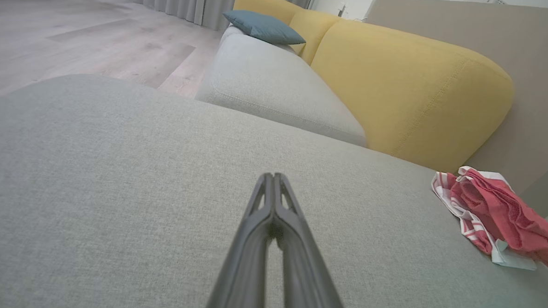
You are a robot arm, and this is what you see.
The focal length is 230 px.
Point <450, 137> vs the blue-grey pillow seen at <262, 26>: is the first one nearer the camera? Answer: Yes.
Point <95, 133> is how far from the camera? Report lengths in centimeters. Tell me briefly. Answer: From where the picture was taken, point <95, 133> is about 26.3 centimetres away.
I'd like the distance from the camera to point <304, 70>. Report lengths in centimeters. Tell me briefly. Answer: The depth of point <304, 70> is 117.9 centimetres.
Which is at less depth: point <278, 118> or point <34, 169>? Tell me briefly. Answer: For point <278, 118> versus point <34, 169>, closer to the camera is point <34, 169>.
